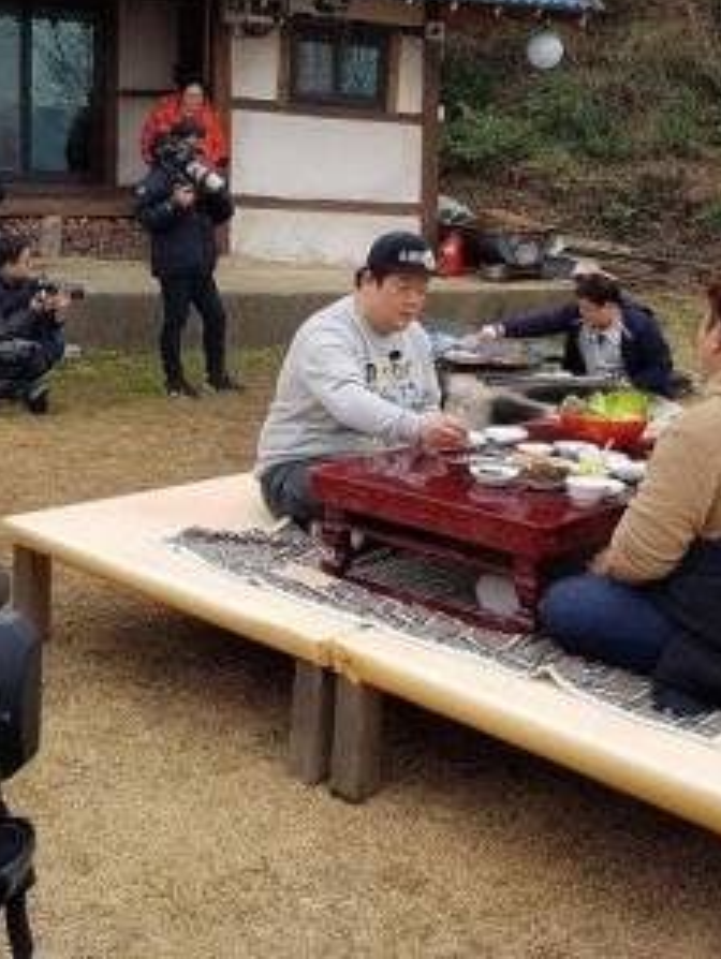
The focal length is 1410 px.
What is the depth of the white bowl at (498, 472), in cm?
364.3
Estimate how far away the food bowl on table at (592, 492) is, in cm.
346.9
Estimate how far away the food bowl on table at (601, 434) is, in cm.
424.6
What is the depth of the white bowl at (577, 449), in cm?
397.9
